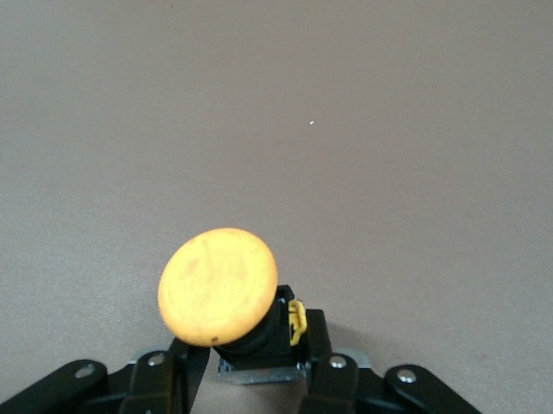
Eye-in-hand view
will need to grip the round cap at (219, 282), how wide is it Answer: about 3.5 centimeters
